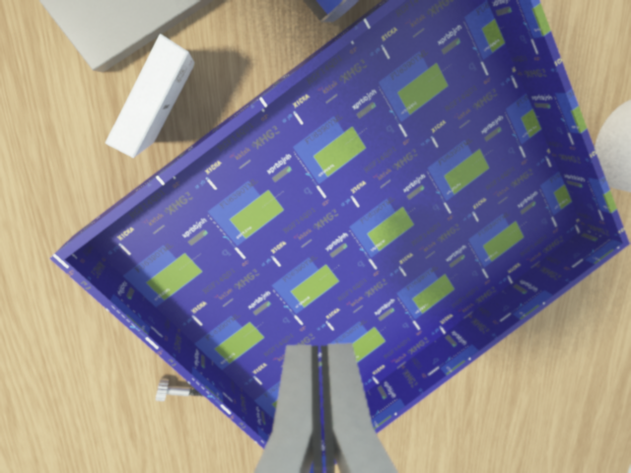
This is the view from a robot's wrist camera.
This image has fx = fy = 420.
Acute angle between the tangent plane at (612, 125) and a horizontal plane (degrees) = 90
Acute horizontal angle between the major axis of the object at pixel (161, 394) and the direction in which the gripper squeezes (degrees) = 18
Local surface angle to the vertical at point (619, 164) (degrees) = 0
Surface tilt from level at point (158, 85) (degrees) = 0
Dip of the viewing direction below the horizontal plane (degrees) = 68
